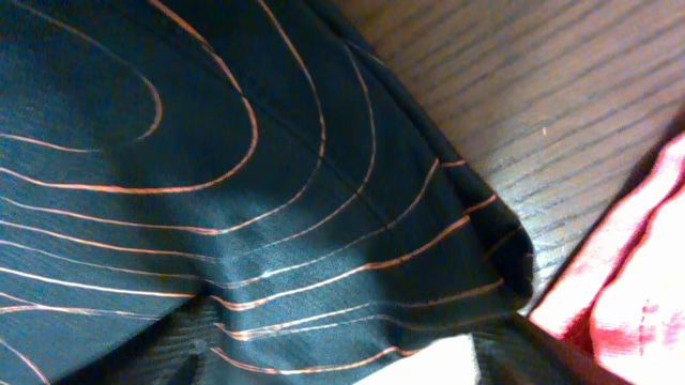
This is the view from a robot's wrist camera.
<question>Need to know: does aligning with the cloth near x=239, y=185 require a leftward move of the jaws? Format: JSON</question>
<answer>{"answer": true}</answer>
